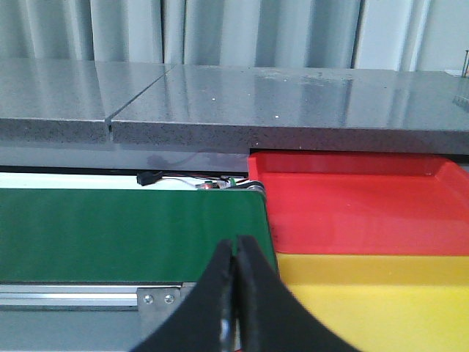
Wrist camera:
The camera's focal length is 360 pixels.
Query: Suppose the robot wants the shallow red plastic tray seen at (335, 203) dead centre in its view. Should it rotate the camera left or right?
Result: right
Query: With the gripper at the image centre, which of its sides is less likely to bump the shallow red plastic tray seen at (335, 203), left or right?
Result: left
